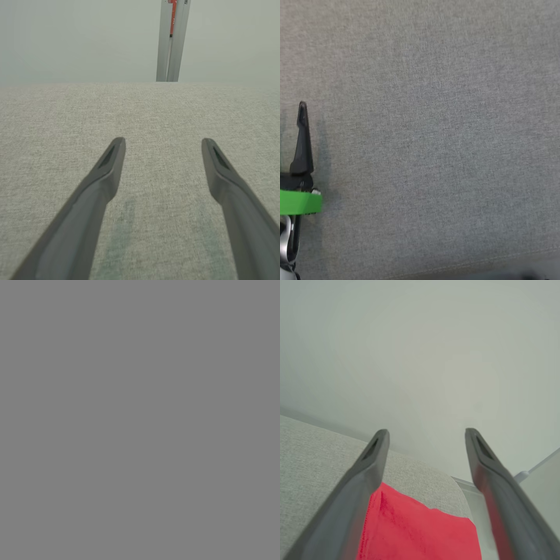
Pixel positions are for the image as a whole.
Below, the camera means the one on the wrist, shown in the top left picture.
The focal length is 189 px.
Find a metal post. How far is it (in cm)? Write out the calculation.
Pixel: (176, 39)
Endpoints: (158, 39), (183, 41)
Span in pixels = sqrt((183 - 158)^2 + (41 - 39)^2) = 25 px
Physical span: about 7.6 cm
Depth = focal length * physical span / span in pixels = 189 * 7.6 / 25 = 57.5 cm
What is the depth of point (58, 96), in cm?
24.5
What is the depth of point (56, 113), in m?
0.208
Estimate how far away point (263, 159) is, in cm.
16.9
